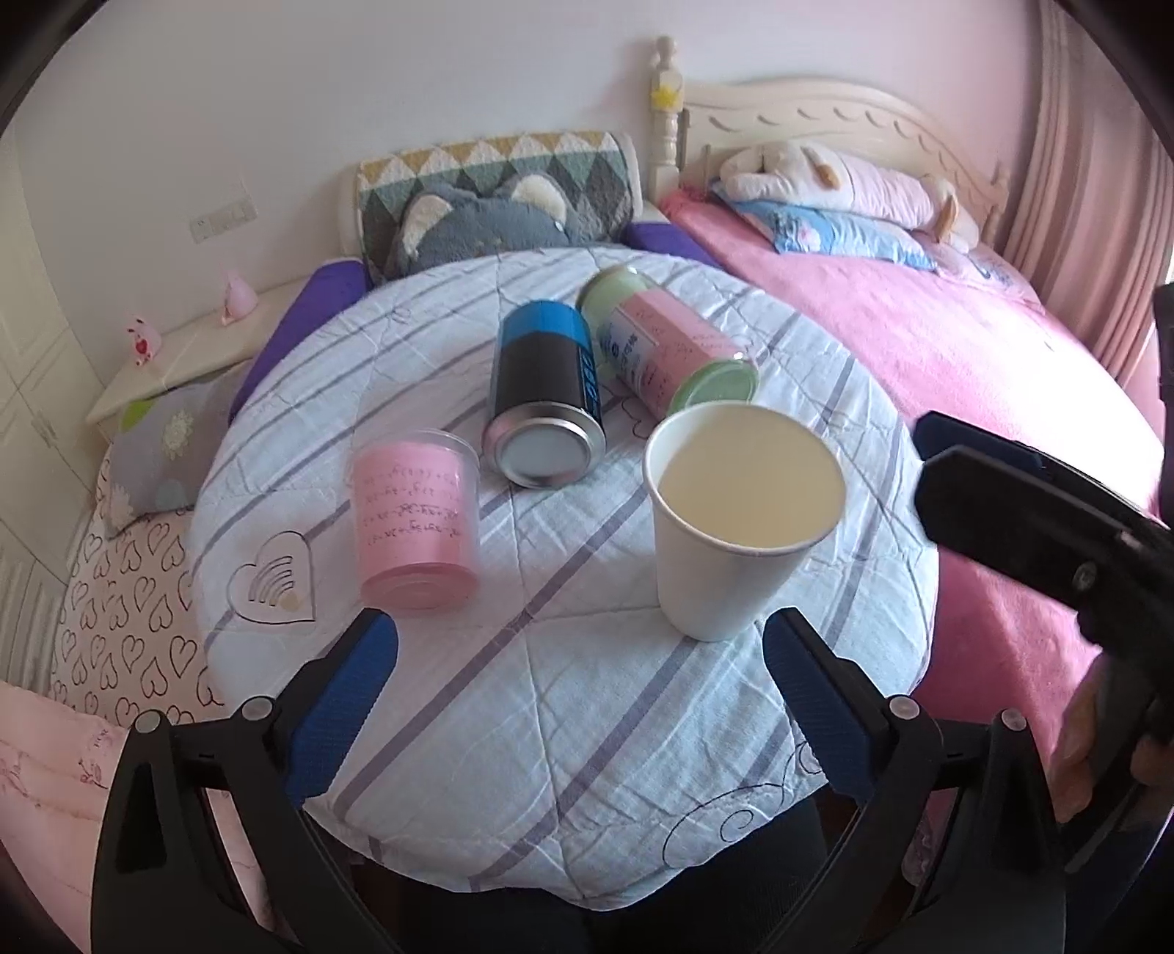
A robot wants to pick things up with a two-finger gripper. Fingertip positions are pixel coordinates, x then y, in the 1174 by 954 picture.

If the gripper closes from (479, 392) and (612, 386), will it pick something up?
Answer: Yes

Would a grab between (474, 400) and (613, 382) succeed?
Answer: Yes

